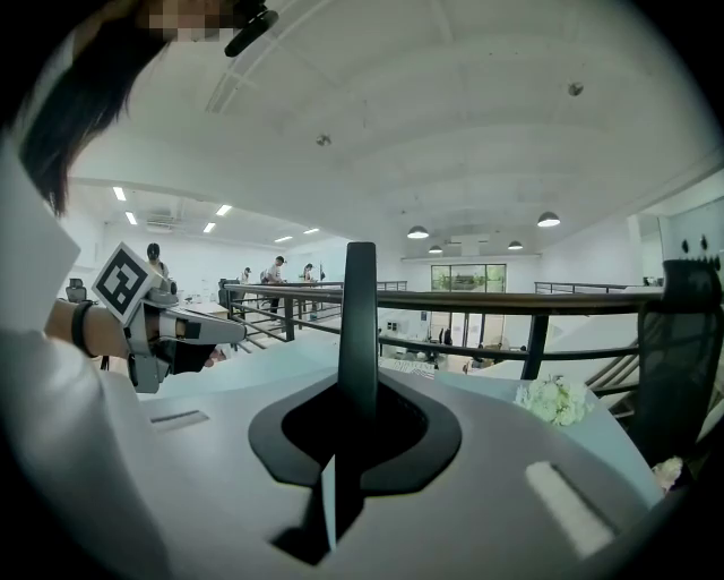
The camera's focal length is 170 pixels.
### What is the direct line distance between pixel [316, 355] and pixel [397, 192]?
A) 14.6 m
B) 4.6 m
C) 2.6 m
D) 8.2 m
B) 4.6 m

### Can you tell me whether pixel [415, 139] or pixel [316, 355] is closer to the camera?
A) pixel [415, 139]
B) pixel [316, 355]
B) pixel [316, 355]

### How far from the camera would you say pixel [352, 148] is?
A) 2.8 m
B) 1.2 m
C) 4.2 m
D) 1.8 m
A) 2.8 m

### Tell me how far it is between pixel [352, 148] and pixel [490, 156].
A) 0.8 m
B) 1.5 m
C) 2.8 m
D) 0.4 m
C) 2.8 m

